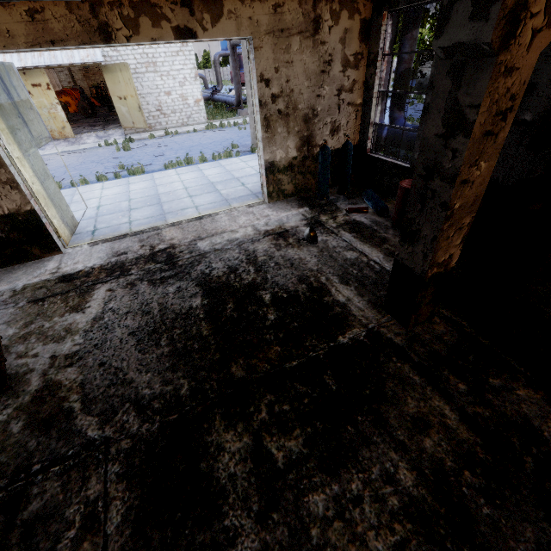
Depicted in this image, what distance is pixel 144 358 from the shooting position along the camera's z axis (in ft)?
13.6

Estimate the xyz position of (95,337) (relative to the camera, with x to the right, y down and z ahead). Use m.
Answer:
(-2.97, 1.03, 4.56)

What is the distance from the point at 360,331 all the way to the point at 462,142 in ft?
8.97

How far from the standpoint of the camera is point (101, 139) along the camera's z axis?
19641mm

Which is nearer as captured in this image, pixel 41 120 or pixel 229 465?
pixel 229 465

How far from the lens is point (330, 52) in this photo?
22.7 feet

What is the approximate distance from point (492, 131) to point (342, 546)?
406 cm

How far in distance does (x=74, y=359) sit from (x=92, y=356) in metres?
0.27

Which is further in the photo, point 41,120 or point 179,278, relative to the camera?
point 41,120

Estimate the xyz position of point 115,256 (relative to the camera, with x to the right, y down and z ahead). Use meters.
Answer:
(-3.81, -0.44, 6.58)

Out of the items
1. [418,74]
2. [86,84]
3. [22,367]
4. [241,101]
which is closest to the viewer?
[22,367]

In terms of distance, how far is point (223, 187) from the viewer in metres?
10.2

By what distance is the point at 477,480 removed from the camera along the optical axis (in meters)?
2.70

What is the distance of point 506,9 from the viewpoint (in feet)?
6.66

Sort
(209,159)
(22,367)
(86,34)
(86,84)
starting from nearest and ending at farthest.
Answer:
1. (22,367)
2. (86,34)
3. (209,159)
4. (86,84)

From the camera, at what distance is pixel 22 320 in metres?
5.02

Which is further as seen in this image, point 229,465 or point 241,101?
point 241,101

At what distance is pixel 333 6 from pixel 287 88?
194cm

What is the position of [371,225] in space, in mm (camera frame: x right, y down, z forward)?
(2415, -1267, 6930)

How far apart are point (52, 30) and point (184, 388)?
6599 millimetres

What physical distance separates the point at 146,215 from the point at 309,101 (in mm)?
5811

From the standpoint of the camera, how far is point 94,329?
4719mm

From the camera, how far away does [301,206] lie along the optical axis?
320 inches
